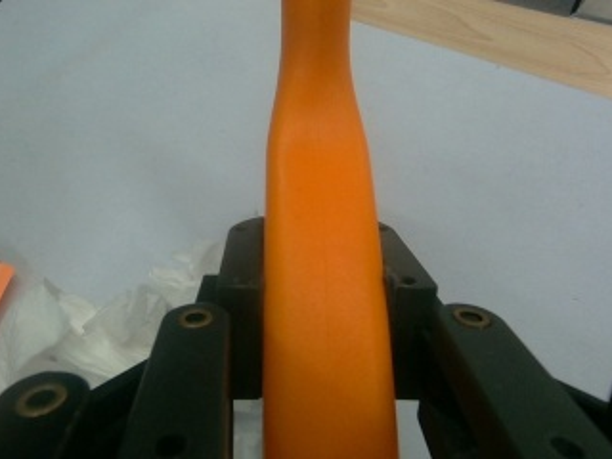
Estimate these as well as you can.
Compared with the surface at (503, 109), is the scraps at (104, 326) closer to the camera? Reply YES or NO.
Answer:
YES
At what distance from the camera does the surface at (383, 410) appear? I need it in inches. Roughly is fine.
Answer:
Approximately 3in
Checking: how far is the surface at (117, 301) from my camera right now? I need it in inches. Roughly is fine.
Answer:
Approximately 5in
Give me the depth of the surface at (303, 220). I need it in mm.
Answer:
Approximately 83mm
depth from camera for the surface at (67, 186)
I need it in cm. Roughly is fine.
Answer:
Approximately 21cm
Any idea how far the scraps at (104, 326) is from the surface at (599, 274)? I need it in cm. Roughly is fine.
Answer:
Approximately 18cm
